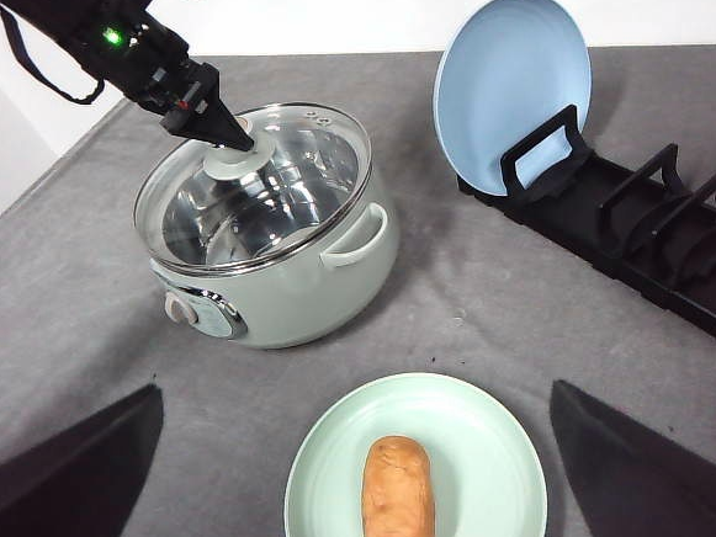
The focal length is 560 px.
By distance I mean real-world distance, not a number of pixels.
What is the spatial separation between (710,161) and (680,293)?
0.647 feet

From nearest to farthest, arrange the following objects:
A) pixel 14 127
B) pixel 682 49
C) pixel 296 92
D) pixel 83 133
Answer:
pixel 682 49 < pixel 296 92 < pixel 83 133 < pixel 14 127

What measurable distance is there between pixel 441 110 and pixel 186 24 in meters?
0.728

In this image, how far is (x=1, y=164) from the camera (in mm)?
1518

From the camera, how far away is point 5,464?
0.086 meters

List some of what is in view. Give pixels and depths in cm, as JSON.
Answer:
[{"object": "orange-brown potato", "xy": [398, 498], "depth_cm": 39.6}, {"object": "mint-green plate", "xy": [494, 440], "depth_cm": 44.6}]

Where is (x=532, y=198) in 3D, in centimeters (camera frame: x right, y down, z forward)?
(18.6, -7.4, 59.4)

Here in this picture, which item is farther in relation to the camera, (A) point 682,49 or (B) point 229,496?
(A) point 682,49

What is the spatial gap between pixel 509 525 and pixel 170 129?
40.4 centimetres

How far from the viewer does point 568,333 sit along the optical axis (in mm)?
503

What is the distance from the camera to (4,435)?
0.602m

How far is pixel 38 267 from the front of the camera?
781 millimetres

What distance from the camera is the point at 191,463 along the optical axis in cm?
51.9

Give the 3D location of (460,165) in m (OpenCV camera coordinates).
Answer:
(0.105, -0.106, 0.571)

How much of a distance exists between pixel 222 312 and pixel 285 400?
0.352ft

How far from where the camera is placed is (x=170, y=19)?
1.071m

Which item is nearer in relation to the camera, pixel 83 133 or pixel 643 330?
pixel 643 330

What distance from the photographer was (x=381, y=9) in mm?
868
